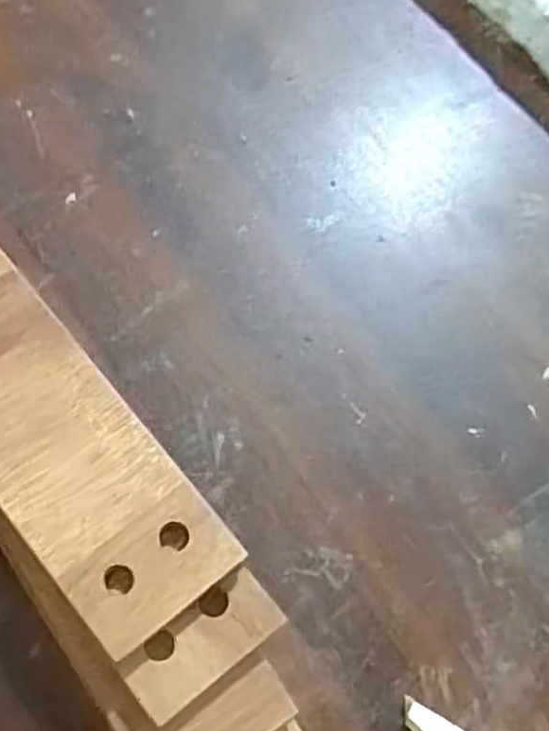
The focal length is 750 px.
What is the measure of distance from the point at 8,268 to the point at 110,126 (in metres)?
0.154

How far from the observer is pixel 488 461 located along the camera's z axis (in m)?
0.433

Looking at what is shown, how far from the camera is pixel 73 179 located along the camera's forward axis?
1.587ft

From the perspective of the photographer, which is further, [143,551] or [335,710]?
[335,710]

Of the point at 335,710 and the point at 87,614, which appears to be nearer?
the point at 87,614

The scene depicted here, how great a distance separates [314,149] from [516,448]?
232 mm

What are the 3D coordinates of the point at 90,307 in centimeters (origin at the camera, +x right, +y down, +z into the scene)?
(-11.1, -3.3, 45.2)

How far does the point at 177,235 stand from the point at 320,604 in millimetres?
240

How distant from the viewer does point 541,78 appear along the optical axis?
20.90 inches

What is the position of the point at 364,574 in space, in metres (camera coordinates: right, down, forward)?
(0.050, 0.117, 0.405)

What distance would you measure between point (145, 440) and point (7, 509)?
0.072 m

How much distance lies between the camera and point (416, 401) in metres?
0.444

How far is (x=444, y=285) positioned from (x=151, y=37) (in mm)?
265

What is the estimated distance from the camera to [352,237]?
0.481 metres

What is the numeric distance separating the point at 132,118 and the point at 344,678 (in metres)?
0.371

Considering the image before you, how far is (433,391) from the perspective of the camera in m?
0.448

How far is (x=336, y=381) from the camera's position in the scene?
0.445 meters

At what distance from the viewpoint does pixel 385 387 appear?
17.58 inches

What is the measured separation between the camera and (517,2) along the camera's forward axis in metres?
0.518

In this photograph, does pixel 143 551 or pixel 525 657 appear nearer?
pixel 143 551

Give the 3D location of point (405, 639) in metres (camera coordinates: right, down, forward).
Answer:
(0.070, 0.149, 0.393)
